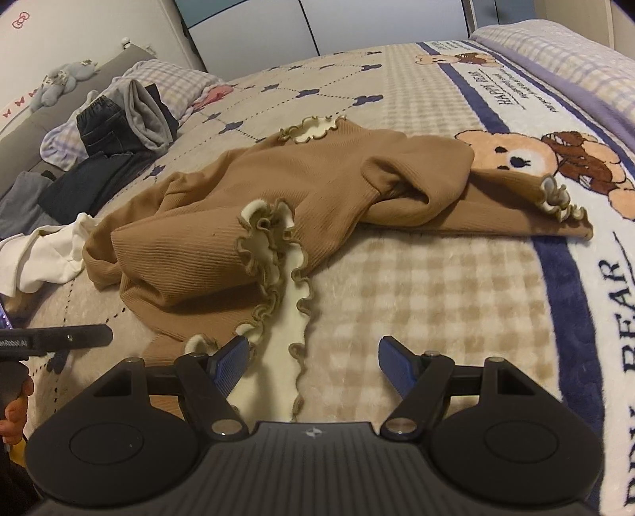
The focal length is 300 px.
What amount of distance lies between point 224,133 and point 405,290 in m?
0.56

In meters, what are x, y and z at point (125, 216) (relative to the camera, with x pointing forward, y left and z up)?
(0.342, 0.257, 0.073)

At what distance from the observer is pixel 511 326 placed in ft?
0.49

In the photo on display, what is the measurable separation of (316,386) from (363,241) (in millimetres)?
122

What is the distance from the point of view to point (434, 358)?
0.09 meters

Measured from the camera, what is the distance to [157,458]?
1.68 inches

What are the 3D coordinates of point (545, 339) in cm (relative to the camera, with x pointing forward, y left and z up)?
(13.5, -14.3, -4.3)

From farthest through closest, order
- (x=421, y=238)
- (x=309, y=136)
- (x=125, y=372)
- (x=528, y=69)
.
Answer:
1. (x=528, y=69)
2. (x=309, y=136)
3. (x=421, y=238)
4. (x=125, y=372)

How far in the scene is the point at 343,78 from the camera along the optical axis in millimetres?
633

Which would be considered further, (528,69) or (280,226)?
(528,69)

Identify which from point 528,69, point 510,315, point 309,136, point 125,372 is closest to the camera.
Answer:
point 125,372

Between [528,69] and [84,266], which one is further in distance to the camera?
[528,69]

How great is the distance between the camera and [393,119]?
380mm

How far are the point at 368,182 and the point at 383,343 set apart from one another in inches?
5.52

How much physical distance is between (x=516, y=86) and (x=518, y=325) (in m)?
0.52

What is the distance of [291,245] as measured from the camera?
0.597 ft

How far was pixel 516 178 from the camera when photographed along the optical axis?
0.17 m

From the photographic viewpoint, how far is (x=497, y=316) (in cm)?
15.9

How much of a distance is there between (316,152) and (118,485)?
35.3 centimetres

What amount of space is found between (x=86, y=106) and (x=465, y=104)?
1126 millimetres

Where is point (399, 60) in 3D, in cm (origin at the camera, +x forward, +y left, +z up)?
(65.6, -24.5, 59.0)

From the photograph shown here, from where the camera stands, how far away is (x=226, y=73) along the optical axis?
154.5 cm

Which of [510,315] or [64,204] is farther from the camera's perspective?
[64,204]
